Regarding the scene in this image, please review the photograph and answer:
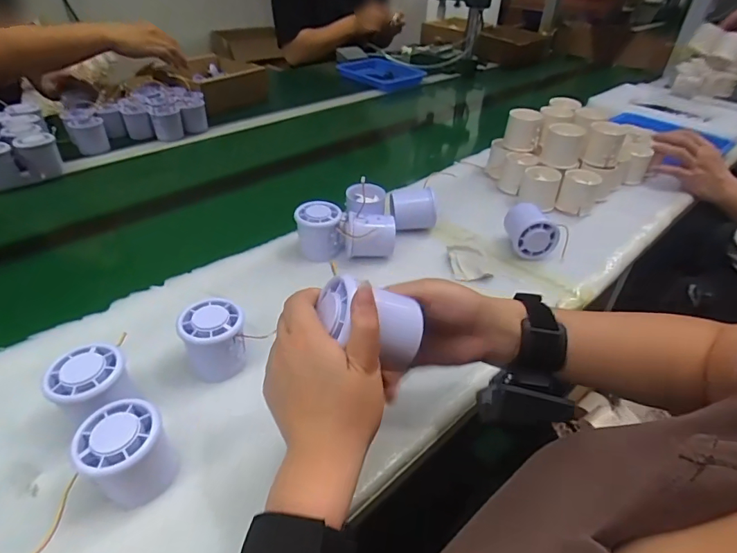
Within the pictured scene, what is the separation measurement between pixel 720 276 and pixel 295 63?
57.61 inches

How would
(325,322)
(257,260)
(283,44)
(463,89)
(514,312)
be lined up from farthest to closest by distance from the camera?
(283,44) → (463,89) → (257,260) → (514,312) → (325,322)

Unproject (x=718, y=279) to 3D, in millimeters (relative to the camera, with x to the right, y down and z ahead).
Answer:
(727, 6, 926)

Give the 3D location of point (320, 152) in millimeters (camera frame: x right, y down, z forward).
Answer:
(-106, -275, 985)

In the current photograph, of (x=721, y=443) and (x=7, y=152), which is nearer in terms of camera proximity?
(x=721, y=443)

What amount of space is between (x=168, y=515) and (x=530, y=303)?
1.008 ft

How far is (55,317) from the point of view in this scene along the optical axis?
68.7 cm

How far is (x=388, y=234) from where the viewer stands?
1.798 feet

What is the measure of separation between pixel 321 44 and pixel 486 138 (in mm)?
749

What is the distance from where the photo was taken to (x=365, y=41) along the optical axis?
150.6 cm

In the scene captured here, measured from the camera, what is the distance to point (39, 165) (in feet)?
2.377

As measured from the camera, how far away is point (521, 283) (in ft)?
1.749

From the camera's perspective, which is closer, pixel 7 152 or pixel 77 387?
pixel 77 387

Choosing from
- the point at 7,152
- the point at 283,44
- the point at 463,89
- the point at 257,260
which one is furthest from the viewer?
the point at 283,44

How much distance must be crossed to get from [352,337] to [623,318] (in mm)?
226

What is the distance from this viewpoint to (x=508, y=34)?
157.2 centimetres

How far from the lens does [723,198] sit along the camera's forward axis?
2.486ft

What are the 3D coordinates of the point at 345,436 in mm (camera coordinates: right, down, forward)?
(-13, 87, 241)

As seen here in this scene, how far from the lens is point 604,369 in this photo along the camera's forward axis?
0.342m

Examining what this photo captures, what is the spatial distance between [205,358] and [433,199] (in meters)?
0.349

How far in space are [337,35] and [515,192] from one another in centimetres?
107.4

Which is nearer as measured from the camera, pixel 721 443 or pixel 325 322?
pixel 721 443

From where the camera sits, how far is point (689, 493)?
164mm
